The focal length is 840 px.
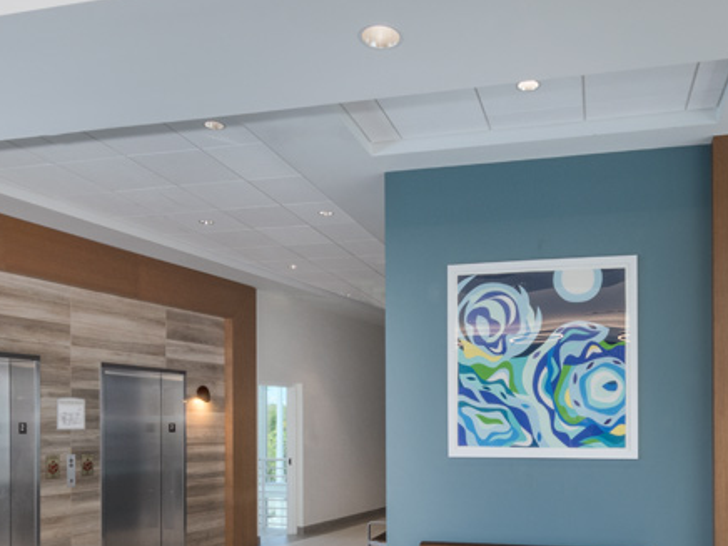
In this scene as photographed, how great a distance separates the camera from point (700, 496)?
526 cm

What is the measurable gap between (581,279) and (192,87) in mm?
2895

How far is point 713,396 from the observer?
5086 mm

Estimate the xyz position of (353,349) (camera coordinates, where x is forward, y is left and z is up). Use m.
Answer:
(14.31, 0.15, -1.35)

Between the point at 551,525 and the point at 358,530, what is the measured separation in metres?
7.69

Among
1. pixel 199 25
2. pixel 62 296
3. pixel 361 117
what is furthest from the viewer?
pixel 62 296

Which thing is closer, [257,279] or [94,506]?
[94,506]

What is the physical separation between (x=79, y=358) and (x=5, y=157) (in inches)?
114

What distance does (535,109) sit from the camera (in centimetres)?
517

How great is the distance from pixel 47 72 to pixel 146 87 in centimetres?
44

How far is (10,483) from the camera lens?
7.82 meters

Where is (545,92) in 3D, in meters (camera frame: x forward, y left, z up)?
(4.90, -1.06, 1.03)

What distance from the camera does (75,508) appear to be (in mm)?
8456

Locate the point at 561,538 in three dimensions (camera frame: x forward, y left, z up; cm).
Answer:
(550, -135, -180)

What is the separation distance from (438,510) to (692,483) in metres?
1.72

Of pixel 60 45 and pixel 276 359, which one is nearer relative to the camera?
pixel 60 45

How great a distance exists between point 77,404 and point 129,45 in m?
5.69

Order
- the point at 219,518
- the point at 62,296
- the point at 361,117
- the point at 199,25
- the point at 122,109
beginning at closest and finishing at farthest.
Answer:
the point at 199,25, the point at 122,109, the point at 361,117, the point at 62,296, the point at 219,518

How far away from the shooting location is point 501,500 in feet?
18.6

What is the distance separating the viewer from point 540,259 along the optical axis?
574cm

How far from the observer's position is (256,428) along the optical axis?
11194 mm

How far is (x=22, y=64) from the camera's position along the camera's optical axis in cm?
394

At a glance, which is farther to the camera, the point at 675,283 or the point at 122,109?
the point at 675,283
